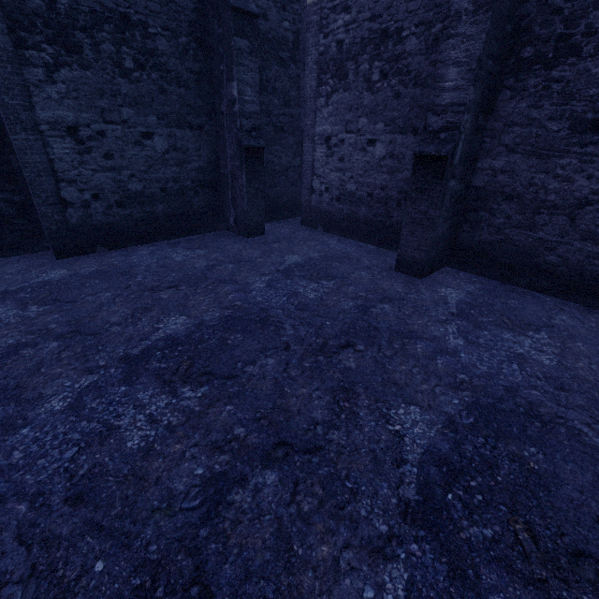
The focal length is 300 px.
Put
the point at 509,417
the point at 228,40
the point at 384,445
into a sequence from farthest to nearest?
the point at 228,40, the point at 509,417, the point at 384,445

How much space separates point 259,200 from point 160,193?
243 centimetres

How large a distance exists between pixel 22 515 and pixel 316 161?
28.4ft

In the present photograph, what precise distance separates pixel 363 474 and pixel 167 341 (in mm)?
2855

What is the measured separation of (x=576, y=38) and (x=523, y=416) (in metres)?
5.40

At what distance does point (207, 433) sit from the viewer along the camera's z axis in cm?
271

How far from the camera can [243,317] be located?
450cm

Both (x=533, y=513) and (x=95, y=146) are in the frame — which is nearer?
(x=533, y=513)

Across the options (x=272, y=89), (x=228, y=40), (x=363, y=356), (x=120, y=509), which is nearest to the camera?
(x=120, y=509)

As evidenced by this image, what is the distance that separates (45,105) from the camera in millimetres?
5469

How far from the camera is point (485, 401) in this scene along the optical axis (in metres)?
3.15

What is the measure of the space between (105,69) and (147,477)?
7.33 metres

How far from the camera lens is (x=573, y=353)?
393 centimetres

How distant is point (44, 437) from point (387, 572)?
2932 mm

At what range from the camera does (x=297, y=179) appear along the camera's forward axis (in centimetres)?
1005

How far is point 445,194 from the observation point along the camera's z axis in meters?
5.33

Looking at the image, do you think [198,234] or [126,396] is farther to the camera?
[198,234]

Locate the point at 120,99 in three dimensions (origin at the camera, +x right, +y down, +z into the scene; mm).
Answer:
(-3691, -4115, 6168)

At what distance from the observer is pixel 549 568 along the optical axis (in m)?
1.90

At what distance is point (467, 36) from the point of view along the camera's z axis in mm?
4418

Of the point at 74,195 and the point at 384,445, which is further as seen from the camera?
the point at 74,195

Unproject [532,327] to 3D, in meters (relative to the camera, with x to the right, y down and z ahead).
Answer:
(3.48, 0.41, 4.48)

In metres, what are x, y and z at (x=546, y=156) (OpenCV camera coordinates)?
(4.05, -2.35, 4.92)
